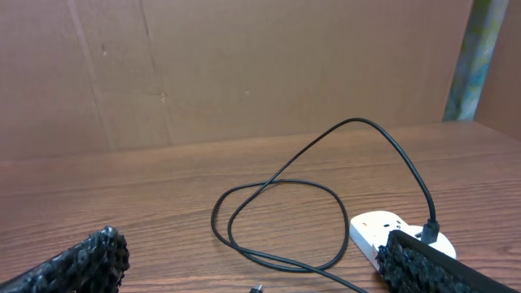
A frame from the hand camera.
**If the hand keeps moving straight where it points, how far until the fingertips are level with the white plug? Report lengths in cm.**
17.8 cm

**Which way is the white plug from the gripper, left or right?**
right

